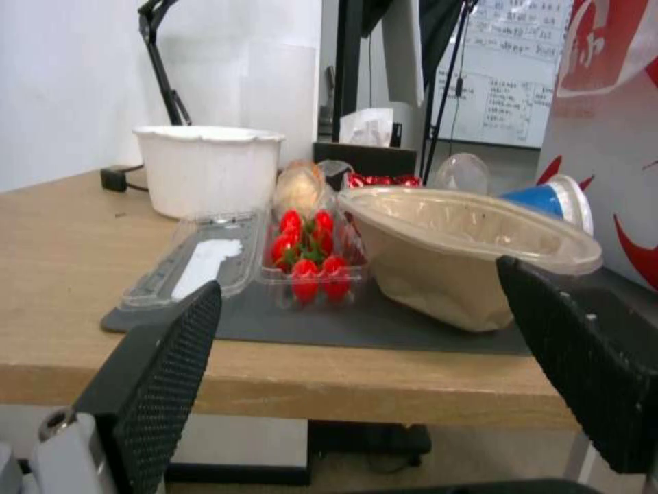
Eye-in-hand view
[request] Is point (96,42) nearer the camera than point (162,438) is?
[reply] no
[request] Is point (350,162) nearer the camera than point (625,378) is?
[reply] no
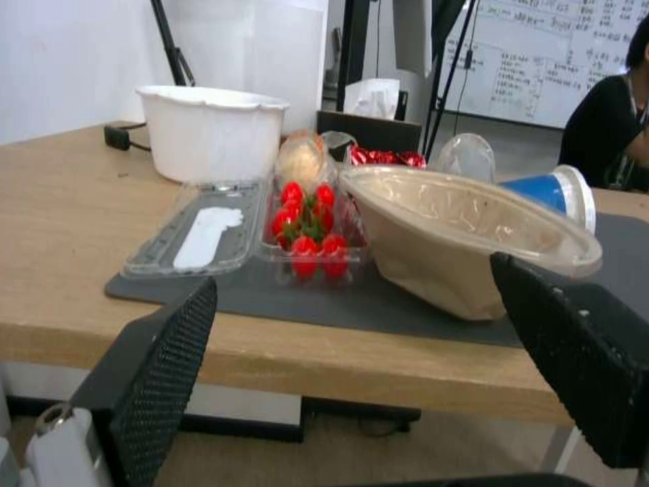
[request] Is point (445,317) nearer the camera than point (187,456) is?
[reply] yes
[request] Is point (410,386) nearer the camera than point (420,107) is?
[reply] yes
